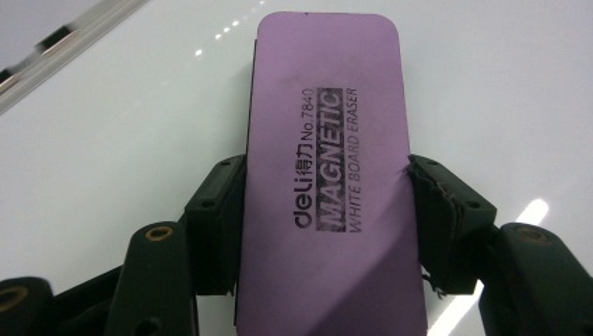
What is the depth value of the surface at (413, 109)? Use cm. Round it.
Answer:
Roughly 13 centimeters.
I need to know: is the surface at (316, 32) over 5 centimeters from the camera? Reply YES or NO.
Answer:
YES
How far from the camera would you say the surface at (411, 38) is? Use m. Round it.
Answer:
0.14 meters or so.
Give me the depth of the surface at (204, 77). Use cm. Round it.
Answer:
14 centimeters.
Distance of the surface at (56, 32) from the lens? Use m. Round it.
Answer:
The surface at (56, 32) sits about 0.17 meters away.
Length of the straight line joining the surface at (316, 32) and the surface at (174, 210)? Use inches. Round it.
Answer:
approx 3 inches
